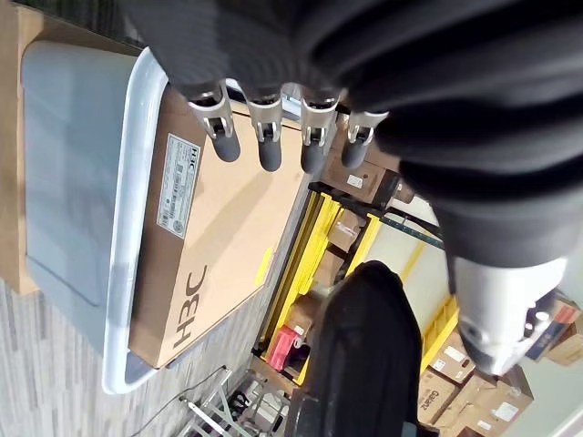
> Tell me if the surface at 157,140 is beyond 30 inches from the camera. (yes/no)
No.
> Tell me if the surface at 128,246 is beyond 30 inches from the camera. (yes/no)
No.
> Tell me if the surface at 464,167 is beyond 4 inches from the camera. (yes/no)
No.
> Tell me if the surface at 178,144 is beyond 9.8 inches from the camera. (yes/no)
Yes.
